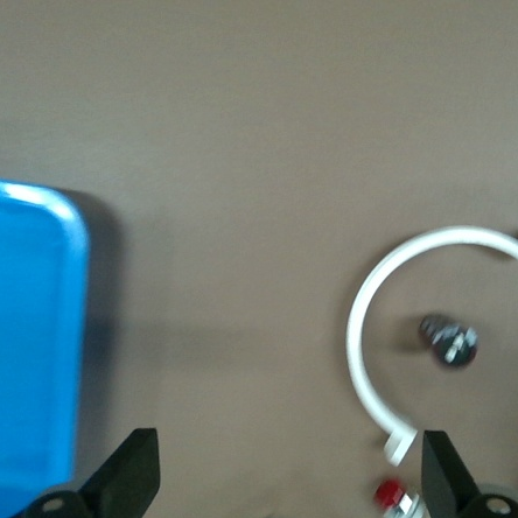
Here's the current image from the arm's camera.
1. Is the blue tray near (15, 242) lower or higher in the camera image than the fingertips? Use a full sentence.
In the camera image, the blue tray near (15, 242) appears higher than the fingertips.
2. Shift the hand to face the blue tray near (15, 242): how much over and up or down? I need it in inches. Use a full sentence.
Relative to where the gripper currently aims, the blue tray lies 8.4in to the left and 3.1in up.
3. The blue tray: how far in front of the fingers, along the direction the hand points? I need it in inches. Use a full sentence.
The approach-axis offset between the TCP and the blue tray is 6.8in.
